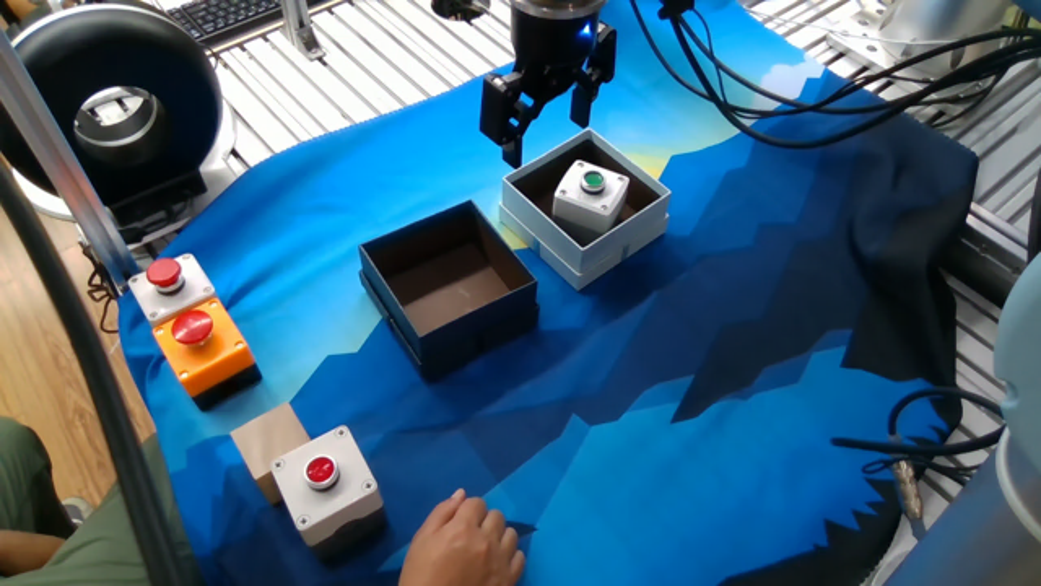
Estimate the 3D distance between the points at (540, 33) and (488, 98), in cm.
7.3
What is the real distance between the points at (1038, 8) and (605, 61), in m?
0.398
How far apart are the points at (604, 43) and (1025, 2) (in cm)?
38.3
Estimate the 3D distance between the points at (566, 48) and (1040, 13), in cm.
34.4
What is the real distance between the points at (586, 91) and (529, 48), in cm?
11.6
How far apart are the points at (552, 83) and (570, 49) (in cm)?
4.4
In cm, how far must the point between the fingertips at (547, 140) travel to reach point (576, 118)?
4.3
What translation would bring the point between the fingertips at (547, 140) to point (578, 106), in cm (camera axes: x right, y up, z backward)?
3.1, 3.5, -0.5
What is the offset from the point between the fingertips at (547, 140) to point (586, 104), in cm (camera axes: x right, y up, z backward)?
3.8, 3.4, 0.6
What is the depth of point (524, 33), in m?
0.623
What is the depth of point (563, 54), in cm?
62.6
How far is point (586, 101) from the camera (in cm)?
73.6
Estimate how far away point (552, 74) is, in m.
0.658
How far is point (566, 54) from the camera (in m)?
0.627
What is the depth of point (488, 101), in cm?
65.6
